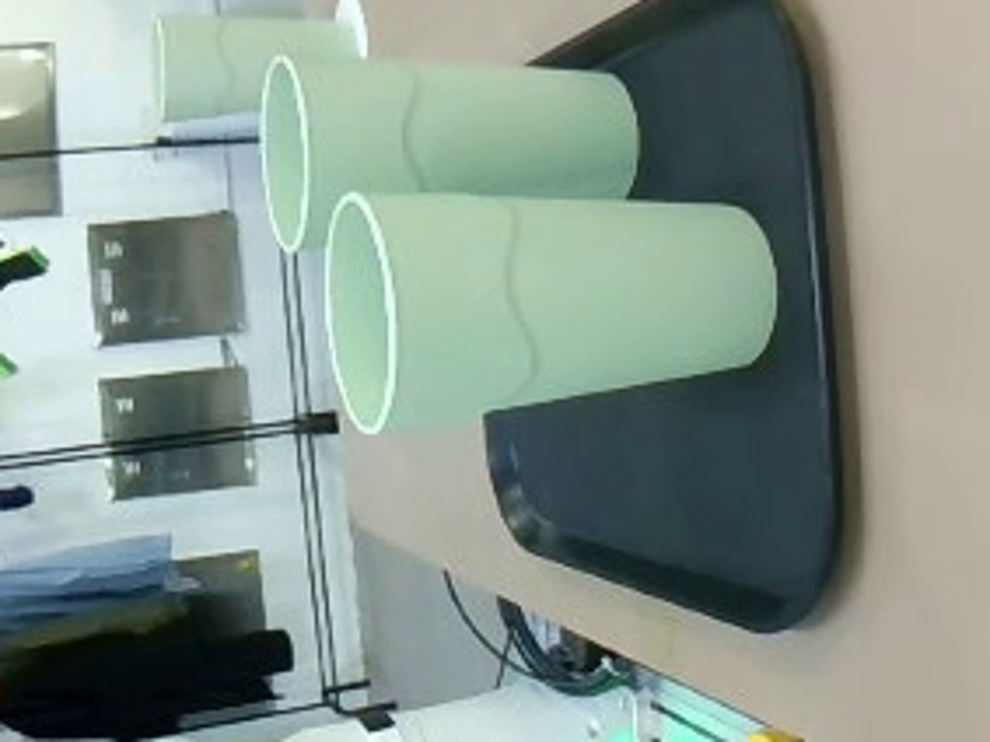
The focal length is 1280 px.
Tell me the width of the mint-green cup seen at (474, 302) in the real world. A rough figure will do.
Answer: 7 cm.
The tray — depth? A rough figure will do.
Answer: 56 cm.
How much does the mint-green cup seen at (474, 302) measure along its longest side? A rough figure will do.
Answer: 17 cm.
